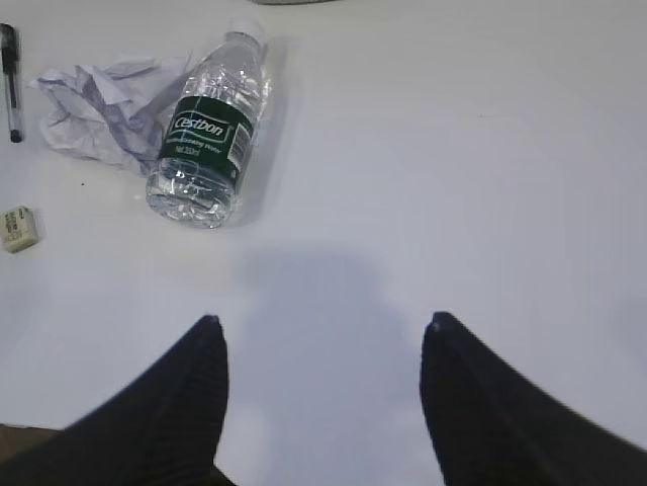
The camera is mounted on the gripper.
Considering the bottle at (207,128) and the eraser at (18,229), the object farther from the gripper's fingertips is the eraser.
Measured against the paper at (95,106), the bottle at (207,128) falls to the right in the image.
The answer for where the paper at (95,106) is vertically in the image relative to the eraser at (18,229) is up.
